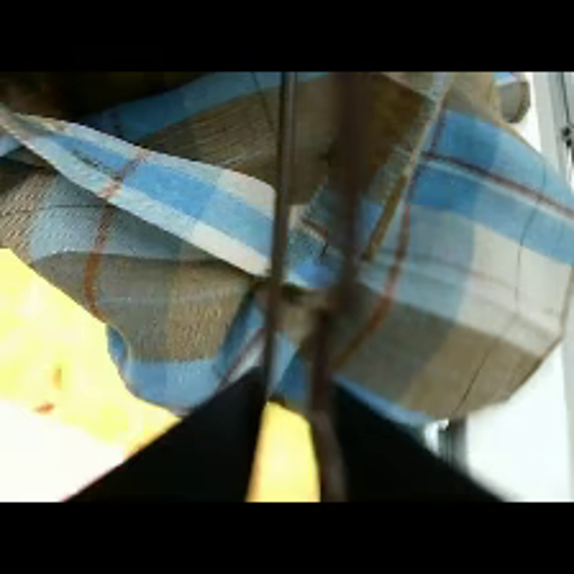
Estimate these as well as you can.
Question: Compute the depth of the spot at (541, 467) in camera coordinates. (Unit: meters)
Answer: 0.314 meters from the camera.

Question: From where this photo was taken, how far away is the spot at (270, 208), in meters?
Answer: The spot at (270, 208) sits about 0.238 meters away.

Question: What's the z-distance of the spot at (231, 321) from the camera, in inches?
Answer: Close to 9.1 inches.

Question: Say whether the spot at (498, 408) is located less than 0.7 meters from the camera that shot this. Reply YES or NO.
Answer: YES

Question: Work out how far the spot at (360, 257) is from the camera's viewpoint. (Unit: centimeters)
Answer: It's roughly 25.0 centimeters from the lens.

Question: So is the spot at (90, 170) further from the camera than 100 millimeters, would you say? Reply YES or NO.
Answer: YES

